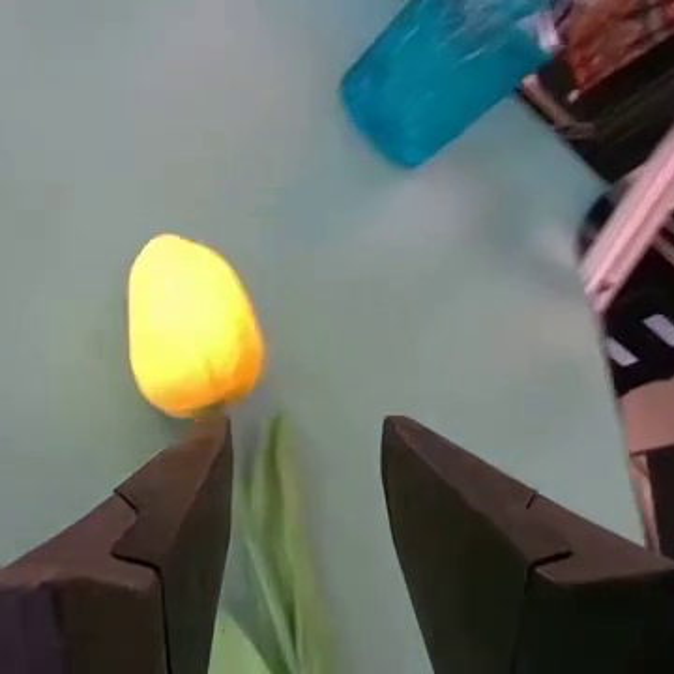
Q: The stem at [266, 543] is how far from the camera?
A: It's roughly 161 mm from the lens.
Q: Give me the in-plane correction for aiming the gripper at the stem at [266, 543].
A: 8 mm to the left and 50 mm down, then it's aligned.
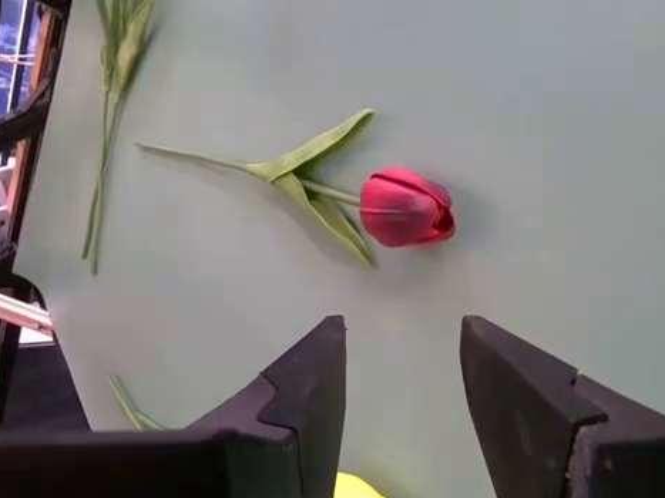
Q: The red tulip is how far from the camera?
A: It's roughly 187 mm from the lens.
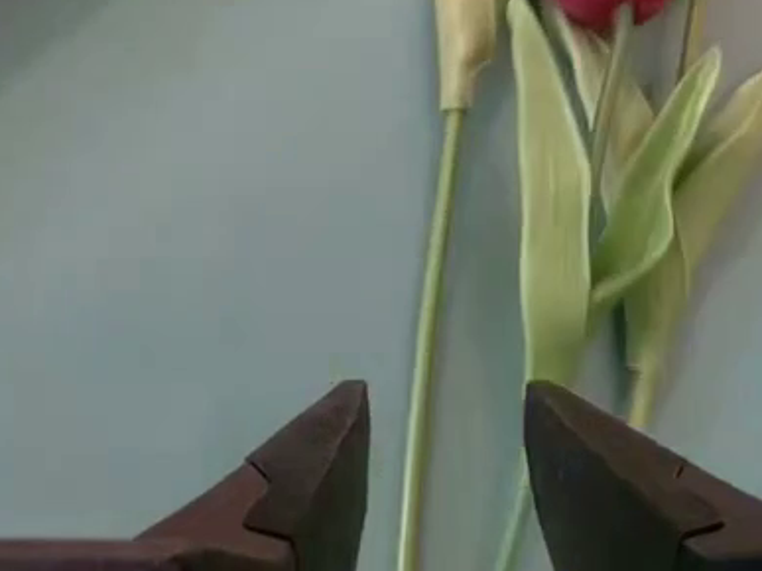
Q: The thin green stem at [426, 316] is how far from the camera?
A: It's roughly 155 mm from the lens.
